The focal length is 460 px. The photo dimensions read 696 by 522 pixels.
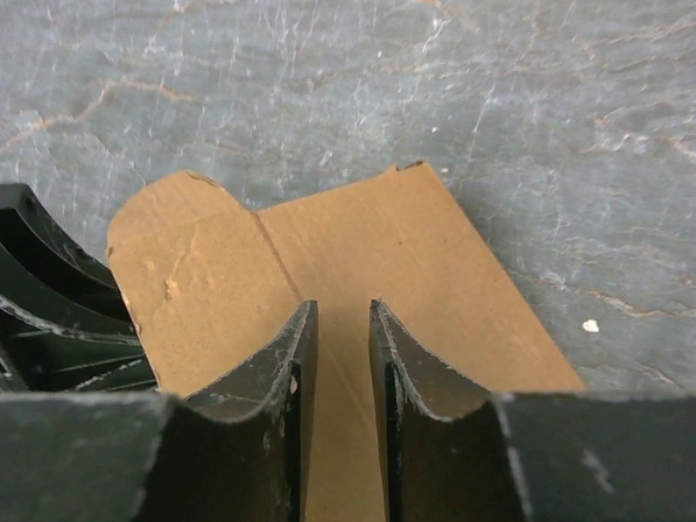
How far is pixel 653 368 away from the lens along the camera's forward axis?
218 mm

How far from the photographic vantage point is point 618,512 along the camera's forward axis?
0.029m

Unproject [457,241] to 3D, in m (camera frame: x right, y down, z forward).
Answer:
(0.046, -0.008, 0.192)

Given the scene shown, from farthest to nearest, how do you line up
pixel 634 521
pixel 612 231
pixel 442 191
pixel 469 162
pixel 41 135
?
pixel 41 135, pixel 469 162, pixel 612 231, pixel 442 191, pixel 634 521

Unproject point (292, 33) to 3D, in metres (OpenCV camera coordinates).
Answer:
(-0.037, -0.152, 0.302)

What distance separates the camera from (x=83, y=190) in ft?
1.079

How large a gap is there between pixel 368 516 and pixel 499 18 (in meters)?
0.268

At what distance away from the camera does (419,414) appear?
0.215 feet

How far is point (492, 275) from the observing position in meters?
0.189

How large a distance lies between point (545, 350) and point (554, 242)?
7.9 cm

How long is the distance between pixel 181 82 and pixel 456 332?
26.6cm

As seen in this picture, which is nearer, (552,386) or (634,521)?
(634,521)

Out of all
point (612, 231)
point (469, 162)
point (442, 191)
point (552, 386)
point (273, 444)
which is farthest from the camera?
point (469, 162)

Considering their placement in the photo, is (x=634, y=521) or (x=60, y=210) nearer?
(x=634, y=521)

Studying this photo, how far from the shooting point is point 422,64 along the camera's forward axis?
27.4 cm

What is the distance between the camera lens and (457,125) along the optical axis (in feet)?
0.860

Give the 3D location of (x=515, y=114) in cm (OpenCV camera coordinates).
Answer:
(9.4, -8.2, 25.4)

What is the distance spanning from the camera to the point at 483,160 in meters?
0.255

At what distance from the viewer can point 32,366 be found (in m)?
0.191

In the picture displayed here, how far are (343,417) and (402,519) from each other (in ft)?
0.222

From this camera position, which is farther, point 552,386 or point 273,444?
point 552,386

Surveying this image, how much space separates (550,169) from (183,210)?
0.624 feet

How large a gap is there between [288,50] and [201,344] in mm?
230
